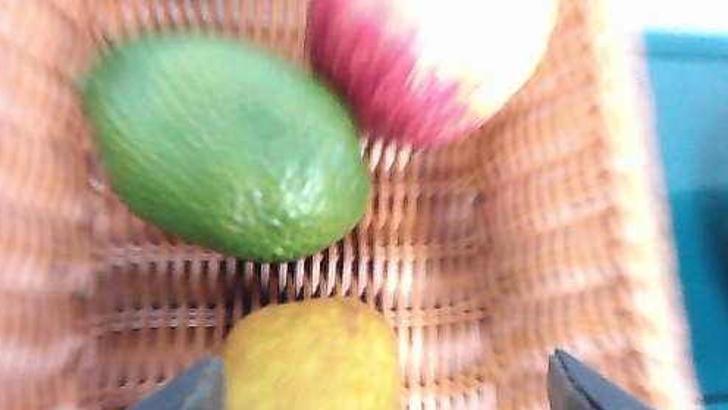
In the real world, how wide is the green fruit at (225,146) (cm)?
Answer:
5.8 cm
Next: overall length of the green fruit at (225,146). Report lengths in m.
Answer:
0.085 m
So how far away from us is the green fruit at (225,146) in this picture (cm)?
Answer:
17.6 cm
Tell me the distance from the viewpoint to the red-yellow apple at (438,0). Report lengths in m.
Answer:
0.178 m
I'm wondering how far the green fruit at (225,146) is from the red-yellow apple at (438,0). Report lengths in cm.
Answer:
6.9 cm
